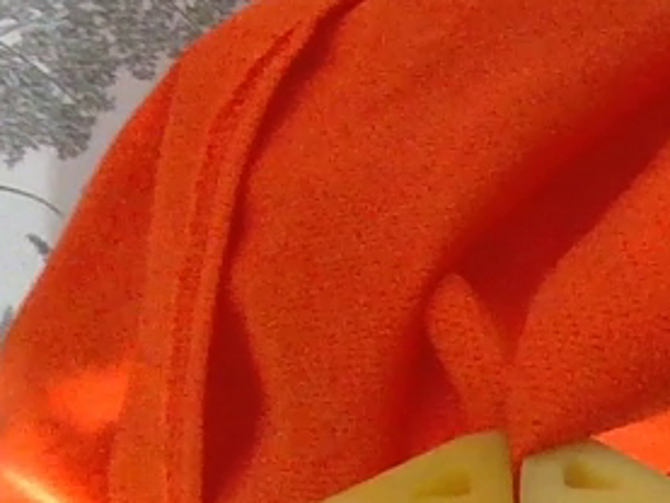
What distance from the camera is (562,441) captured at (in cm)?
9.8

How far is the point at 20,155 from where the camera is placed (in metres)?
0.306

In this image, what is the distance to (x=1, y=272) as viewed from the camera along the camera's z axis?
303 millimetres

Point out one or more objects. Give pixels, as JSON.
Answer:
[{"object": "cloth", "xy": [518, 211]}]

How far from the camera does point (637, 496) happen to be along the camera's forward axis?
7.6cm

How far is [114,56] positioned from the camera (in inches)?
11.86

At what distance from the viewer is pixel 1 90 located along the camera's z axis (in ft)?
1.020

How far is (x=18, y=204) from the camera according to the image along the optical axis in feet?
0.997
